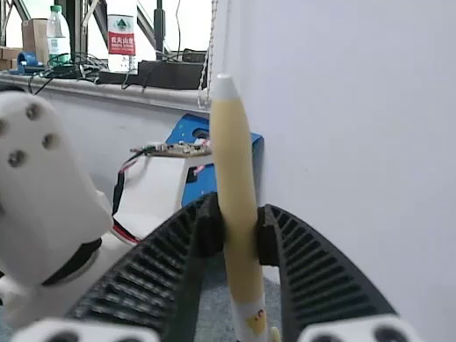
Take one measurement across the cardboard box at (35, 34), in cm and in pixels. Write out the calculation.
Real size ≈ 10.3 cm
Edges: (35, 18), (35, 55)
Size in pixels = 55 - 18 = 37 px
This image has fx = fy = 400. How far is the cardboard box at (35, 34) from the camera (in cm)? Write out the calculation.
Distance from the camera = focal length * real size / size in pixels = 400 * 10.3 / 37 = 111.4 cm
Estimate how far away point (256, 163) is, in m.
0.607
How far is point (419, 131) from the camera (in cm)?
44.0
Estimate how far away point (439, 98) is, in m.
0.423
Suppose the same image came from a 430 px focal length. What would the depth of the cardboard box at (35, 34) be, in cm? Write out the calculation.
Distance from the camera = focal length * real size / size in pixels = 430 * 10.3 / 37 = 119.7 cm
